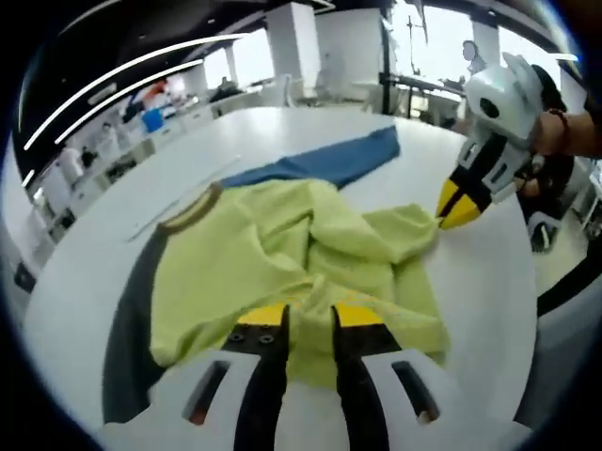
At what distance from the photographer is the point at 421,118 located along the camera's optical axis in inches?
72.25

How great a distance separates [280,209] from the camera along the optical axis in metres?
0.247

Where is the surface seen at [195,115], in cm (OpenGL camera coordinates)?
(-127.4, 119.2, -175.2)

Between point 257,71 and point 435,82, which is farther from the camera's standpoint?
point 257,71

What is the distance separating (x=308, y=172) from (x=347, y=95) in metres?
4.568

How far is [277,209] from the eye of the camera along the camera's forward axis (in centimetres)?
24.8

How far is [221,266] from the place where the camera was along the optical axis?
0.630 feet

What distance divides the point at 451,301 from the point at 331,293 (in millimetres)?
113

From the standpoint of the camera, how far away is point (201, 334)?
0.430 feet

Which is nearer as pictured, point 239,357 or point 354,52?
point 239,357

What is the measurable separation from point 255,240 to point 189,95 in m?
5.876

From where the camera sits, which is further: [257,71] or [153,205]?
[257,71]

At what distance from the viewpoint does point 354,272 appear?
0.170 meters

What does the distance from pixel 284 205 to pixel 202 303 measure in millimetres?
152

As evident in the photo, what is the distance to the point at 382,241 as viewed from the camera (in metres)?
0.169

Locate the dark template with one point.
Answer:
(136, 319)

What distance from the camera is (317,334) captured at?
0.410ft

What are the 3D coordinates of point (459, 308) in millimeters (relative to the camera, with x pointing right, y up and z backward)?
(136, -79, -129)
